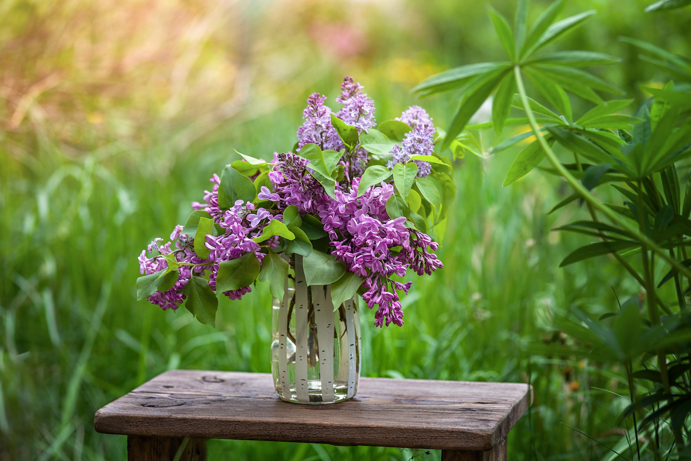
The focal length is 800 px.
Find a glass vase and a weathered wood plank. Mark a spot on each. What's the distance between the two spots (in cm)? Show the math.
Glass vase: at (313, 343), depth ≈ 79.8 cm
Weathered wood plank: at (326, 422), depth ≈ 74.9 cm
Difference across the image ≈ 6.9 cm
Depth difference = 79.8 - 74.9 = 4.9 cm
Total distance = √(difference across the image² + depth difference²) = √(6.9² + 4.9²) = 8.5 cm
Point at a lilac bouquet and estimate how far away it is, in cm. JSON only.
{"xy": [313, 215], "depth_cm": 76.8}
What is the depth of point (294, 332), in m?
0.810
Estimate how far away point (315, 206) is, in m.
0.760
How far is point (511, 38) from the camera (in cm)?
67.3
